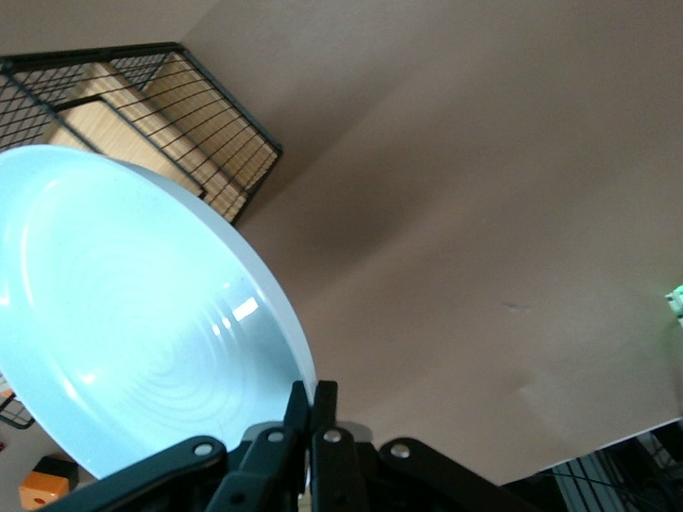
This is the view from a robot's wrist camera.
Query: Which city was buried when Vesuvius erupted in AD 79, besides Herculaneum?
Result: Pompeii was buried in that eruption.
Query: Any idea how far the point at (497, 449) is from the point at (64, 282) (inches)? Round it.
Result: 30 inches.
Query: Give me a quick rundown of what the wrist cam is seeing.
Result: A black gripper at the bottom edge is at the rim of a pale blue round dish, over a plain beige-brown surface. A black wire basket with wooden pieces in it is at the upper left, and a small orange and black block sits at the lower left. Some dark items are partly visible in the lower right corner, and a bit of something green is at the right edge.
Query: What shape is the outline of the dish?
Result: It's round, with a smooth curved rim.
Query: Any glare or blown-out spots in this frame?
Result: Yes, bright glare on the dish.
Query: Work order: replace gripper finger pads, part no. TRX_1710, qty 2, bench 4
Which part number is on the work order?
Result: TRX_1710
